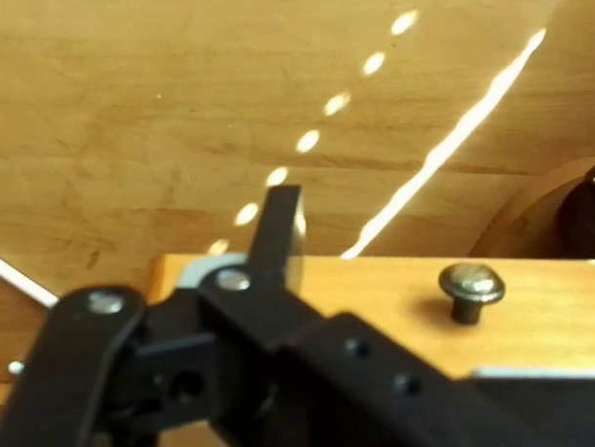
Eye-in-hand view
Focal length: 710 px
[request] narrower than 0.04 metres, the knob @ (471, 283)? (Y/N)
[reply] Y
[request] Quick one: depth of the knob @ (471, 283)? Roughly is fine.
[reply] The knob @ (471, 283) sits about 23 centimetres away.
